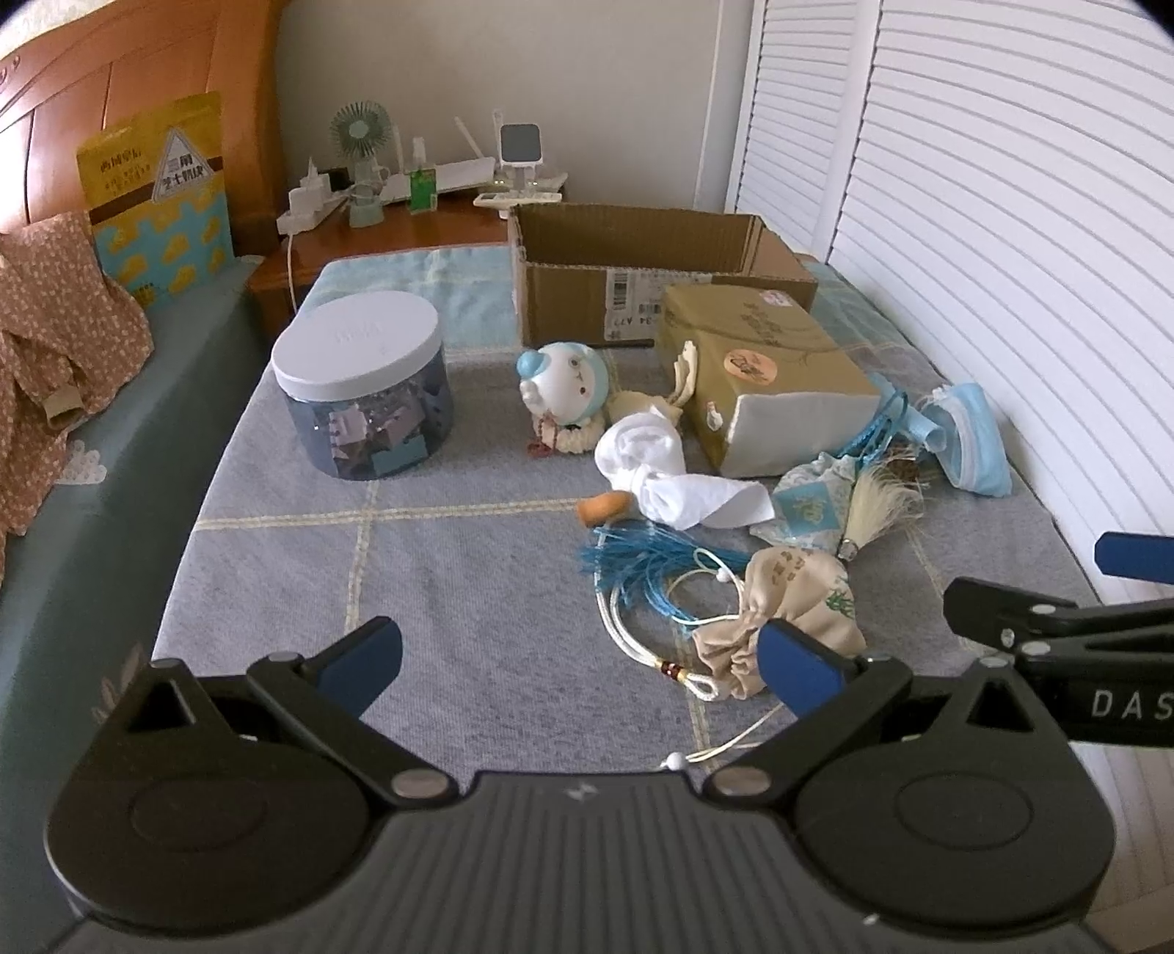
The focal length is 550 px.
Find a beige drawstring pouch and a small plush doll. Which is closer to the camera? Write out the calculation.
Beige drawstring pouch: pixel (792, 584), depth ≈ 22.0 cm
Small plush doll: pixel (564, 376), depth ≈ 27.9 cm
Comparison: 22.0 < 27.9
Answer: beige drawstring pouch
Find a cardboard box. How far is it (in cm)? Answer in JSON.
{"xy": [593, 269], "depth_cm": 34.1}
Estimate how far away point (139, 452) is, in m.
0.444
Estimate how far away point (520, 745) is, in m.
0.196
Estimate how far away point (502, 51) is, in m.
0.748
